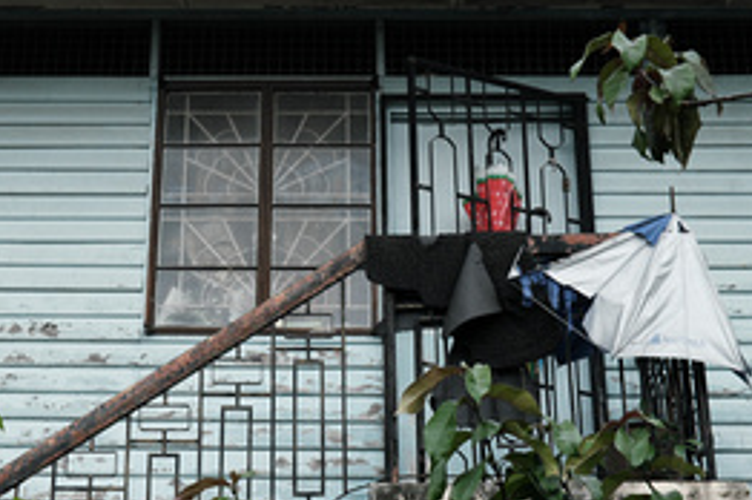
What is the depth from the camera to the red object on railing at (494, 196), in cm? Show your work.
Edges: (494, 161), (494, 232)
Real size parallel to the image plane ≈ 29.6 cm
Size in the image = 232 - 161 = 71 px
Focal length ≈ 1660 px
Depth = focal length × real size / size in the image = 1660 × 29.6 / 71 = 692.1 cm
